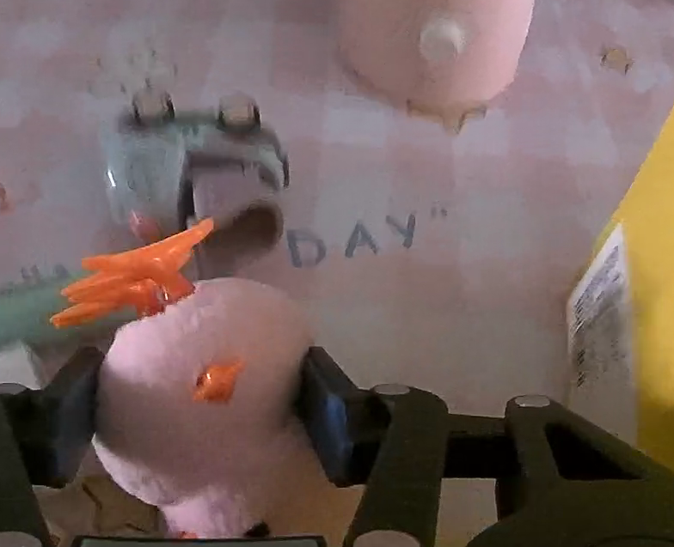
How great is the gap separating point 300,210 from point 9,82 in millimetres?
158

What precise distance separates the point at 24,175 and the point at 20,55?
0.282ft

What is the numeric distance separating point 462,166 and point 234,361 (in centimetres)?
16.5

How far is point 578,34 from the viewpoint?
1.021 ft

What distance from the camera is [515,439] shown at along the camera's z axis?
0.281ft

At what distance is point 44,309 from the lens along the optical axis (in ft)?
0.601

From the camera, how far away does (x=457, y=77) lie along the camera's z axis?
25.2 cm

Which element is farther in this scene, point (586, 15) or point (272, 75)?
point (586, 15)

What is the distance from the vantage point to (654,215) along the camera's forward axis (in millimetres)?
157

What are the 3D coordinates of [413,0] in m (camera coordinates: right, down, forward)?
(0.032, -0.101, 0.226)

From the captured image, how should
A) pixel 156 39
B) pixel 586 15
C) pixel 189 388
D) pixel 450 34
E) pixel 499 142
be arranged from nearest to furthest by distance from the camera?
pixel 189 388 → pixel 450 34 → pixel 499 142 → pixel 156 39 → pixel 586 15

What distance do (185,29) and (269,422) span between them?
0.769 ft

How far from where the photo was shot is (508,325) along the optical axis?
0.712ft

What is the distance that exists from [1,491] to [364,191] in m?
0.196

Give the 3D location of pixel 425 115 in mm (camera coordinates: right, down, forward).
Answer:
(39, -66, 268)

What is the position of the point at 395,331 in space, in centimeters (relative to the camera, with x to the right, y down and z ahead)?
(2.0, 1.9, 21.3)

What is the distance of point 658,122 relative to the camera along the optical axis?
28.0cm

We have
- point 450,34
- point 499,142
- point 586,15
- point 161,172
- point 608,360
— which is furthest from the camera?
point 586,15

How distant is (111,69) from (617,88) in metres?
0.247

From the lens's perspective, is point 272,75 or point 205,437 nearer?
point 205,437

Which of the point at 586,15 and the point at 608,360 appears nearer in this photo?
the point at 608,360

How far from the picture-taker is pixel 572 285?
22.7cm

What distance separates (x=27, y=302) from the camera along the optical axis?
184 millimetres
